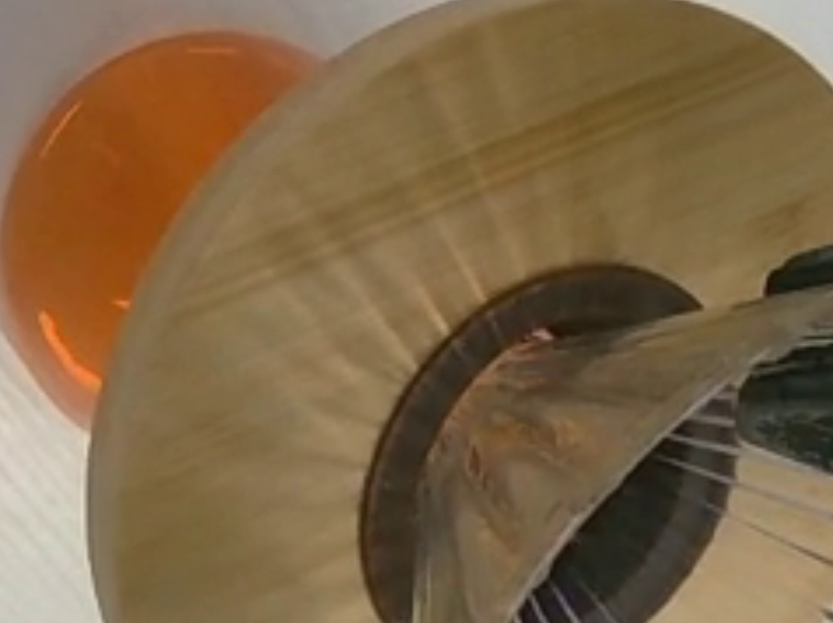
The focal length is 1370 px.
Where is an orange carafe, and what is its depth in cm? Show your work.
Position in the image: (113, 162)
Opposite edges: (19, 343), (216, 33)
Span in the image = sqrt((216 - 19)^2 + (343 - 33)^2) = 367 px
Real span ≈ 7.2 cm
Distance = focal length * real span / span in the image = 1370 * 7.2 / 367 = 26.9 cm
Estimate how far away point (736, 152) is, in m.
0.16
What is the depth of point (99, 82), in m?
0.26
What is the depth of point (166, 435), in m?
0.14
